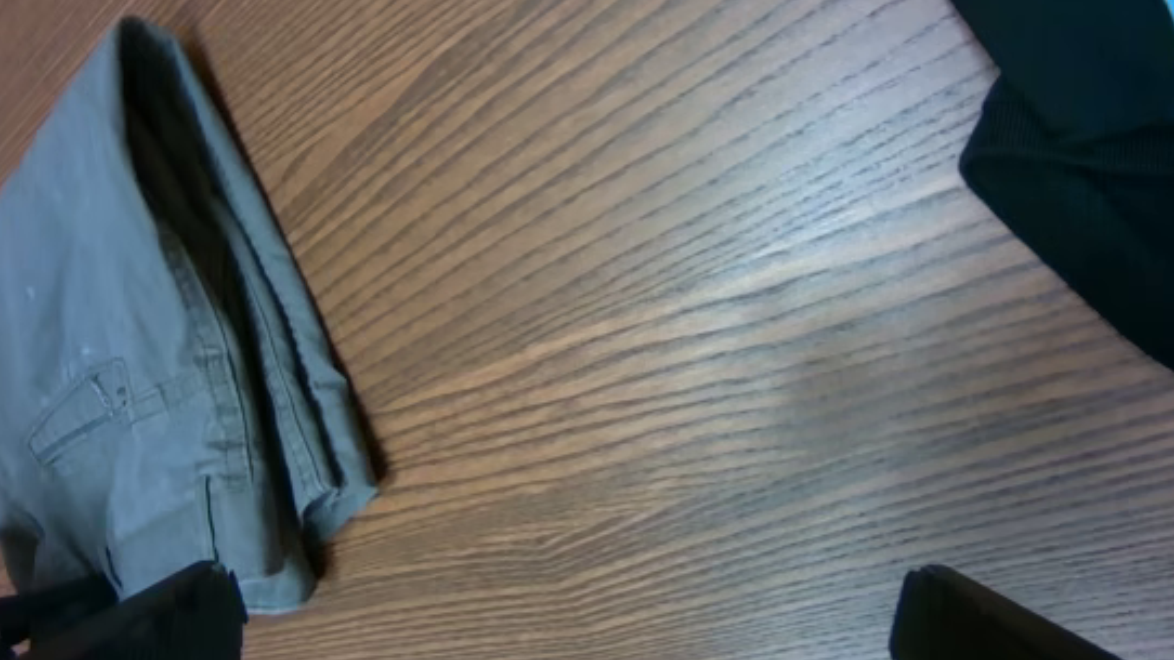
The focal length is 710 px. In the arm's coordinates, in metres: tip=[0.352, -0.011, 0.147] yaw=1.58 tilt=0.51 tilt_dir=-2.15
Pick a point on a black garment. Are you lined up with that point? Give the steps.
Black garment: at (1097, 163)
Going straight down, the gripper lands at: (767, 382)
Gap right in the picture ≈ 0.082 m
Gap up in the picture ≈ 0.068 m
Picture right, in the arm's axes = (cos(yaw), sin(yaw)) = (cos(1.58), sin(1.58)) = (-0.009, 1.000)
Picture up, in the arm's axes = (-sin(yaw), cos(yaw)) = (-1.000, -0.009)
Move = gap right × picture right + gap up × picture up = 0.082 × (-0.009, 1.000) + 0.068 × (-1.000, -0.009) = (-0.069, 0.081) m
New position = tip + move = (0.352, -0.011) + (-0.069, 0.081) = (0.283, 0.070) m
Distance to move = √((-0.069)² + 0.081²) = 0.106 m
Lined up (within 0.02 m)? 0.106 ≥ 0.02, so no
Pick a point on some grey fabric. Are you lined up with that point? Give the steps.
Grey fabric: at (148, 388)
Going straight down, the gripper lands at: (767, 382)
Gap right in the picture ≈ -0.285 m
Gap up in the picture ≈ -0.026 m
Picture right, in the arm's axes = (cos(yaw), sin(yaw)) = (cos(1.58), sin(1.58)) = (-0.009, 1.000)
Picture up, in the arm's axes = (-sin(yaw), cos(yaw)) = (-1.000, -0.009)
Move = gap right × picture right + gap up × picture up = -0.285 × (-0.009, 1.000) + (-0.026) × (-1.000, -0.009) = (0.029, -0.285) m
New position = tip + move = (0.352, -0.011) + (0.029, -0.285) = (0.381, -0.296) m
Distance to move = √(0.029² + (-0.285)²) = 0.286 m
Lined up (within 0.02 m)? 0.286 ≥ 0.02, so no
